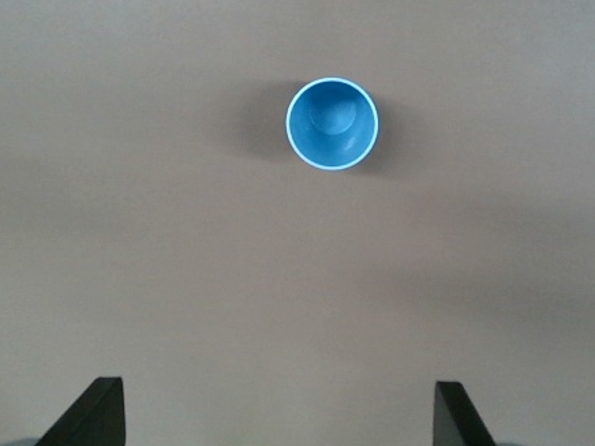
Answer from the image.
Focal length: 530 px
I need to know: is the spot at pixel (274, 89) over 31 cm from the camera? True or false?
True
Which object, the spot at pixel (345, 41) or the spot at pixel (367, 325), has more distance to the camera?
The spot at pixel (367, 325)
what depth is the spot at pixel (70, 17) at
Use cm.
52.7 cm
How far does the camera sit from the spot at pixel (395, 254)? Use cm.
58.3 cm
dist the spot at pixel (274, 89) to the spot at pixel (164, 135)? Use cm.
12.7 cm
